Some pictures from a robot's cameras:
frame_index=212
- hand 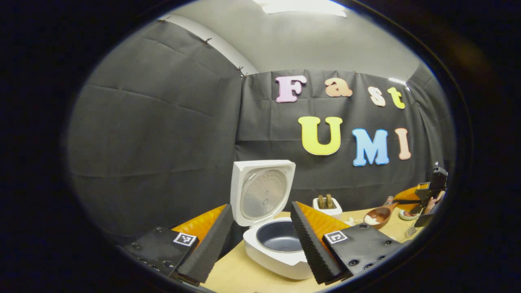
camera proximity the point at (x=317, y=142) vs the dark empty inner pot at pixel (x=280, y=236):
The dark empty inner pot at pixel (x=280, y=236).
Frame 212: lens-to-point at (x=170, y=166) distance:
56.7 cm.
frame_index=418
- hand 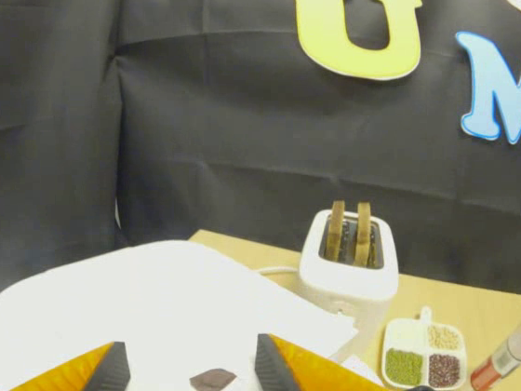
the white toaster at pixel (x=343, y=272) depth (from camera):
34.6 cm.
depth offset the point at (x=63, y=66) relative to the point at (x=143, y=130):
-20.6 cm.
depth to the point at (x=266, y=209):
80.3 cm.
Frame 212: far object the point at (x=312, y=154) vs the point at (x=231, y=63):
The point at (x=231, y=63).
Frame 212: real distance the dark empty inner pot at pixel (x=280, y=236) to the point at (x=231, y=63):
165.0 cm.
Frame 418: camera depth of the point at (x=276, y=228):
81.5 cm.
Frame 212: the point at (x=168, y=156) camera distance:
56.2 cm.
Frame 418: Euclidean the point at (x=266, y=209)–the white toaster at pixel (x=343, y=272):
46.9 cm.
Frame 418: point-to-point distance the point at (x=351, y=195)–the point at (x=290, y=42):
45.3 cm.
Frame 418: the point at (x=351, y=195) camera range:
73.0 cm.
